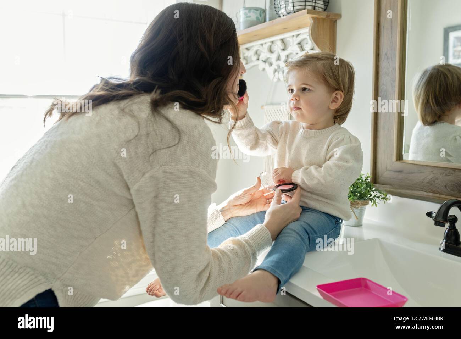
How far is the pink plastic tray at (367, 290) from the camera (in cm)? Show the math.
Opposite edges: (320, 295), (405, 296)
Real size ≈ 18.0 cm
Apparent size = √((405 - 320)² + (296 - 295)²) = 85 px
Focal length ≈ 410 px
Distance from the camera = focal length × real size / apparent size = 410 × 18.0 / 85 = 86.8 cm
